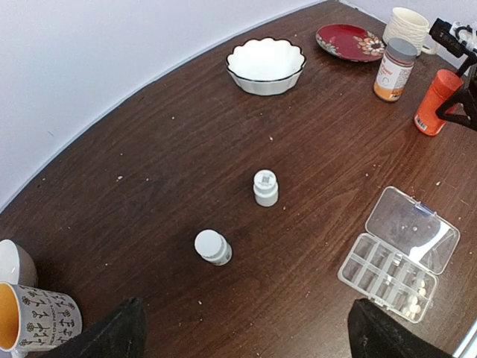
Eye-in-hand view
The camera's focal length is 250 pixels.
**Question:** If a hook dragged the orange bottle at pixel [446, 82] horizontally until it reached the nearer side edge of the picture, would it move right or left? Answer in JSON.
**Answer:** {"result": "right"}

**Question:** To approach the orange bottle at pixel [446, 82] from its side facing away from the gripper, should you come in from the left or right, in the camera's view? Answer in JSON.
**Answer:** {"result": "right"}

